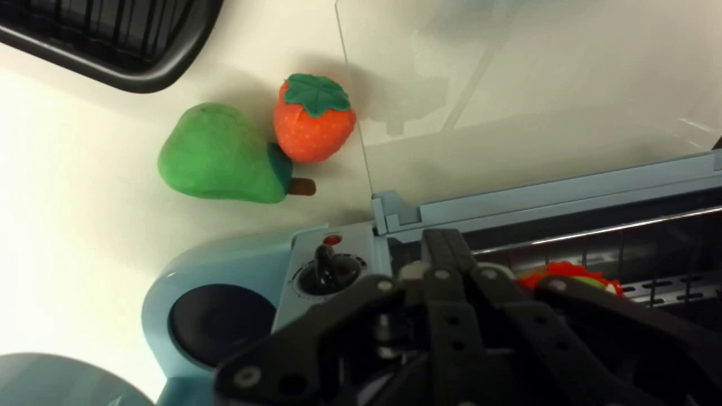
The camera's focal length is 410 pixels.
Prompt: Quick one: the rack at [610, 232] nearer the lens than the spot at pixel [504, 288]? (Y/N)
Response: N

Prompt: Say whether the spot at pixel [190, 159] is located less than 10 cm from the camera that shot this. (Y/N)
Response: N

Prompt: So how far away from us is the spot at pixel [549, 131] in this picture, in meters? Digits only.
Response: 0.299

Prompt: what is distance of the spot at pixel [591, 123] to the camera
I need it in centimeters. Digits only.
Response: 29.7

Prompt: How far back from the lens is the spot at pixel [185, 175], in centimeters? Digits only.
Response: 24.2

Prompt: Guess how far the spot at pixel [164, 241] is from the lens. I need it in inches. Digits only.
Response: 13.1

